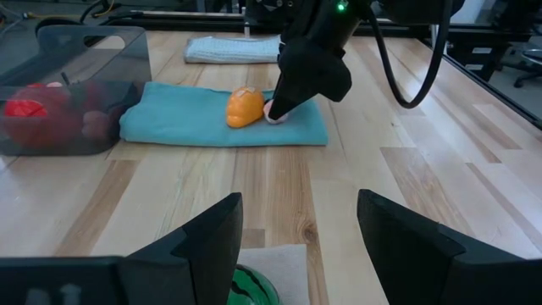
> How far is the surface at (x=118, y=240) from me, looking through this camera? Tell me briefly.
Maybe 21.6 cm.
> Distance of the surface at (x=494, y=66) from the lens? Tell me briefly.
Looks like 73.0 cm.
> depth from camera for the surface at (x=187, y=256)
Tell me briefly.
It's 5.9 cm away.
